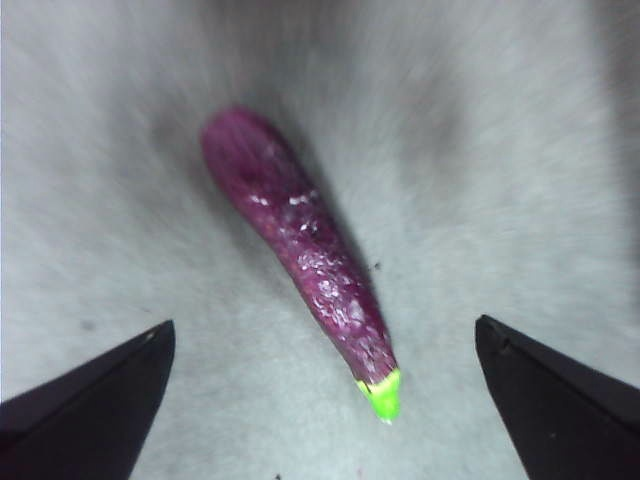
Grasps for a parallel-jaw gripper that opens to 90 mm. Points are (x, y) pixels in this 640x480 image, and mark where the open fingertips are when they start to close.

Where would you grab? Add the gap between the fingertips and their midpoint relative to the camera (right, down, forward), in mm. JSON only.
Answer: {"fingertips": [[274, 295], [362, 235]], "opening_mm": 53, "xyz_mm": [-5, 12, 227]}

